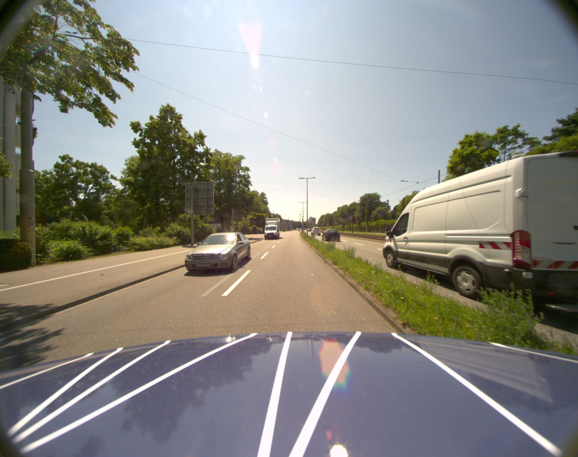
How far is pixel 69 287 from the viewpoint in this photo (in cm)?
580

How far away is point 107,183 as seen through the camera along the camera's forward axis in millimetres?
37592

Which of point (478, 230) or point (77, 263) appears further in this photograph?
point (77, 263)

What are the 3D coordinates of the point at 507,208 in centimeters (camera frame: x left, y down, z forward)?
(-369, -37, 345)

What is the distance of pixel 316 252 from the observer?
12215 millimetres

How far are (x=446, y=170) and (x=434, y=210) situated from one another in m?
29.0

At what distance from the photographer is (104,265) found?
8.91 meters

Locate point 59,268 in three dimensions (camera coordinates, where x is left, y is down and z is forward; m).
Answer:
(9.25, 1.50, 8.14)

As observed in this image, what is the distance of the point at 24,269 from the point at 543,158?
1447 centimetres

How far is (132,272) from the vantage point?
7.76m

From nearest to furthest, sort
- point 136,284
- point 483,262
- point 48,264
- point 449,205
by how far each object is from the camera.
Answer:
point 483,262 → point 449,205 → point 136,284 → point 48,264

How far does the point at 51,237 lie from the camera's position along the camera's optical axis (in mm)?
8685

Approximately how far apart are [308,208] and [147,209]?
22.9m

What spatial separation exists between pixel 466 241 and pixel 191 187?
1929cm

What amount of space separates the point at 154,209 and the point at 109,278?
2637cm

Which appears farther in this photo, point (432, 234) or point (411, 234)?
point (411, 234)

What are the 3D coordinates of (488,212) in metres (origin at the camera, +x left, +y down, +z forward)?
(-3.68, -0.33, 3.77)

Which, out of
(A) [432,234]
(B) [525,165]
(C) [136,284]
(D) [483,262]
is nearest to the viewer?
(B) [525,165]

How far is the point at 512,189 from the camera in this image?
134 inches

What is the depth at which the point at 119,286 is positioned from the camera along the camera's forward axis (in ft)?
19.3

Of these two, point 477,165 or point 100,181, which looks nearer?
point 477,165

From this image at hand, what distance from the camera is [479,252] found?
394 centimetres

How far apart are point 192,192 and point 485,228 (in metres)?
19.5
